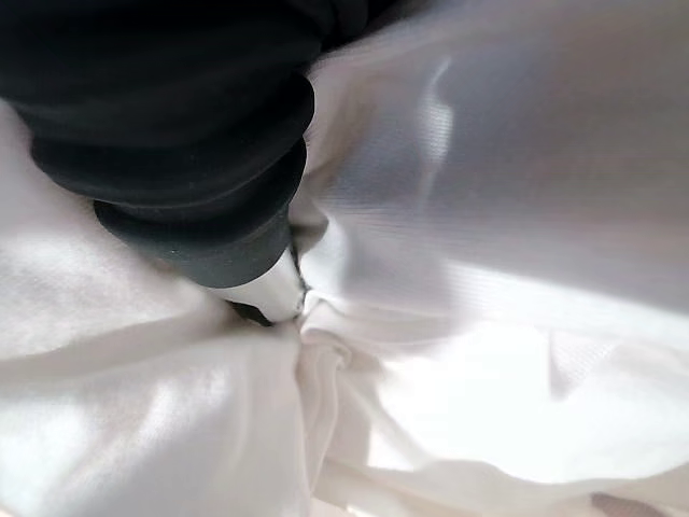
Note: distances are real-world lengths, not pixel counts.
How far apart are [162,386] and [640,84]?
0.363 feet

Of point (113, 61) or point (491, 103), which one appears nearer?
point (113, 61)

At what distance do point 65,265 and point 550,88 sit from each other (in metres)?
0.098

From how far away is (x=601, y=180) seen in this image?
2.73 inches

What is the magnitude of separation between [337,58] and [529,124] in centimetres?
4.1

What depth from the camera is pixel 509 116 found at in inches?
2.74

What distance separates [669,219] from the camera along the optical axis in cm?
6.7

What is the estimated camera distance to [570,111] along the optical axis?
0.067 metres

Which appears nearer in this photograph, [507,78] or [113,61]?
[113,61]

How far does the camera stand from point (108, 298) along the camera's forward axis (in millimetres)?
68

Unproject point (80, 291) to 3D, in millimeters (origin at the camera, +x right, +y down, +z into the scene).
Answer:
(-47, 3, 65)

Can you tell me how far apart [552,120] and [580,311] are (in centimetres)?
4.2

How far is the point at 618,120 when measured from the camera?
6.6cm

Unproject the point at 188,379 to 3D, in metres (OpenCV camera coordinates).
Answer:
(-0.031, 0.023, 0.076)

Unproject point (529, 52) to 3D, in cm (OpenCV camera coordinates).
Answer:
(3.7, -4.2, 6.3)

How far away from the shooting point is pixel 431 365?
0.115m

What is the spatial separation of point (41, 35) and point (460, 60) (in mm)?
66

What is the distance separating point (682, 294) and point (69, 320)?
0.401 ft

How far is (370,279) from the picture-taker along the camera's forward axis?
0.273 ft

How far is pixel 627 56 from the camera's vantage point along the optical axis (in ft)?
0.198
